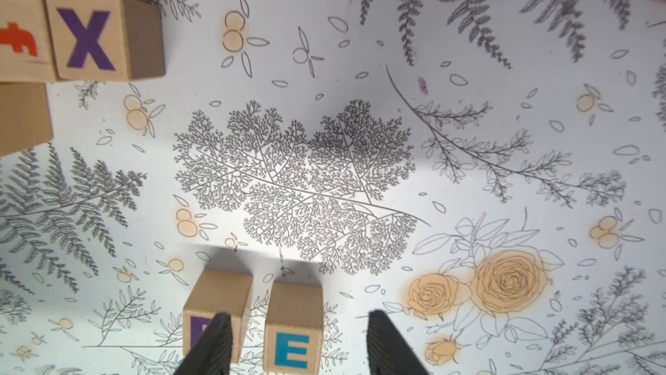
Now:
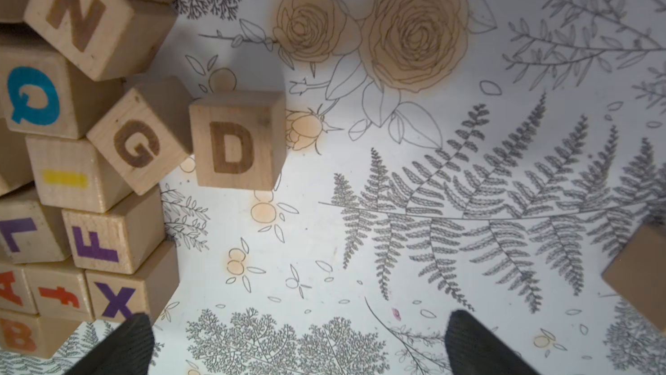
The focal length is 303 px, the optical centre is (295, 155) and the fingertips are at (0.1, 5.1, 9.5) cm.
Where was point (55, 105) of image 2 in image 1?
out of view
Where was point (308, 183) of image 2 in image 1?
out of view
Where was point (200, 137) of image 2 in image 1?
out of view
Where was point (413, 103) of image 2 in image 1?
out of view
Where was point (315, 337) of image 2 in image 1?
[328, 135]
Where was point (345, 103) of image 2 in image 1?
out of view
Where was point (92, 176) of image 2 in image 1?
out of view
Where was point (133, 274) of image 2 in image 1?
out of view
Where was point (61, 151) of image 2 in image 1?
out of view
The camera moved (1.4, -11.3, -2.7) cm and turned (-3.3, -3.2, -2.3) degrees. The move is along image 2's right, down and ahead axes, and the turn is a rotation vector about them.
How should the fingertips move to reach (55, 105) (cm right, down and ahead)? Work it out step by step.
Match in image 1: out of view, so can't triangulate
Depth ≈ 11.0 cm
Right of the camera = (x - centre x) × depth / focal length = (55 - 295) × 11.0 / 303 = -8.7 cm
Down from the camera = (y - centre y) × depth / focal length = (105 - 155) × 11.0 / 303 = -1.8 cm
Offset = (right, down, depth) - fingertips = (-8.7, -1.8, 11.0) - (0.1, 5.1, 9.5) = (-8.8, -6.9, 1.5) cm
Between the fingers? no
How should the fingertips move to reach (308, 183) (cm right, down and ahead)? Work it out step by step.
Match in image 1: out of view, so can't triangulate
Depth ≈ 14.1 cm
Right of the camera = (x - centre x) × depth / focal length = (308 - 295) × 14.1 / 303 = 0.6 cm
Down from the camera = (y - centre y) × depth / focal length = (183 - 155) × 14.1 / 303 = 1.3 cm
Offset = (right, down, depth) - fingertips = (0.6, 1.3, 14.1) - (0.1, 5.1, 9.5) = (0.5, -3.8, 4.6) cm
Between the fingers? no
